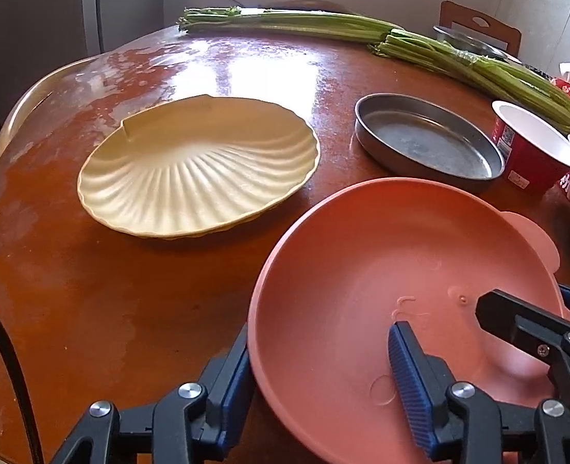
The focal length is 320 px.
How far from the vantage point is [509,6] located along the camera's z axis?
0.906 metres

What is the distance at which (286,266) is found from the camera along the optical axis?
12.7cm

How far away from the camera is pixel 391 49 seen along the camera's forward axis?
1.480 feet

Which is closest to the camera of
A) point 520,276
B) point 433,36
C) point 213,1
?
point 520,276

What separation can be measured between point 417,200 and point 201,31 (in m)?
0.532

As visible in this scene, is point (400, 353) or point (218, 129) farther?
point (218, 129)

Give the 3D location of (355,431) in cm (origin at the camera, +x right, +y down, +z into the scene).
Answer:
(2.3, 7.0, 9.4)

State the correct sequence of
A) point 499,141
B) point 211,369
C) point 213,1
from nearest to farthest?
point 211,369, point 499,141, point 213,1

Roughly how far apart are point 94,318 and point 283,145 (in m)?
0.159

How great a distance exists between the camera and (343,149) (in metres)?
0.238

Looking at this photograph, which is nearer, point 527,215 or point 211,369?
point 211,369

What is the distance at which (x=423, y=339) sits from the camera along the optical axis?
4.93 inches

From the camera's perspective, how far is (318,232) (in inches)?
5.53

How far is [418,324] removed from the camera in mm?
131

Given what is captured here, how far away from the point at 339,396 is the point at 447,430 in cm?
5.1

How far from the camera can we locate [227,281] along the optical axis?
153 mm

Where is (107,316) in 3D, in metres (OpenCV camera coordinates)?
(-0.089, 0.039, 0.134)

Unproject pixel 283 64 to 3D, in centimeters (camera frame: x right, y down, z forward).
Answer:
(-0.8, -21.6, 36.8)

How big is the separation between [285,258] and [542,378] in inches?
4.90

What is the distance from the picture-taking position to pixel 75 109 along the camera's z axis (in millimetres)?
275

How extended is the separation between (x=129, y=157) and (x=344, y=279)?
0.543ft

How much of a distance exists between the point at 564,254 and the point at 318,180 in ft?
0.688

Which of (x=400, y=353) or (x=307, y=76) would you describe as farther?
(x=307, y=76)
